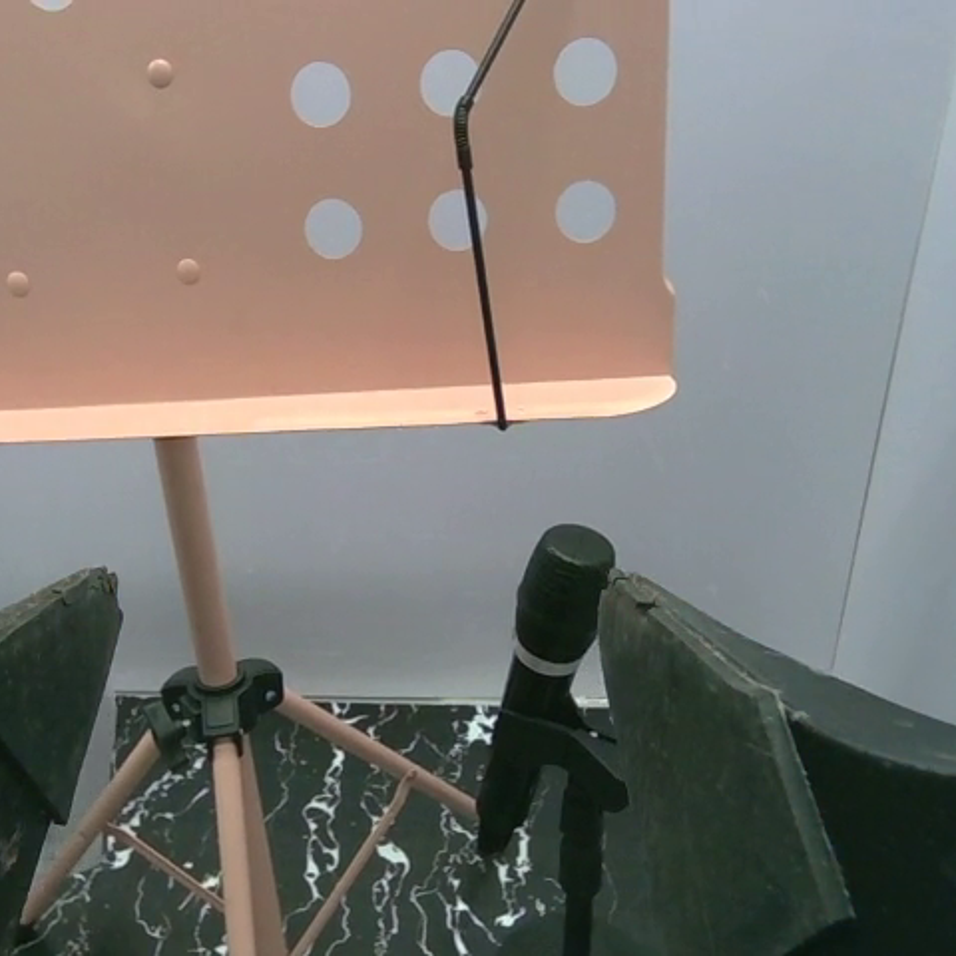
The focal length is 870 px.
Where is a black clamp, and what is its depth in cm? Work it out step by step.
Position in the image: (198, 716)
Endpoints: (150, 725), (283, 690)
Span in the image = √((283 − 150)² + (725 − 690)²) = 138 px
Real span ≈ 7.0 cm
Distance = focal length × real span / span in the image = 870 × 7.0 / 138 = 44.1 cm
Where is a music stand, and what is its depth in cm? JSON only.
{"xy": [80, 220], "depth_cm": 30.1}
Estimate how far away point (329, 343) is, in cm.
30.9
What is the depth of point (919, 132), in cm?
58.2
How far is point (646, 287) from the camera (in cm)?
29.3
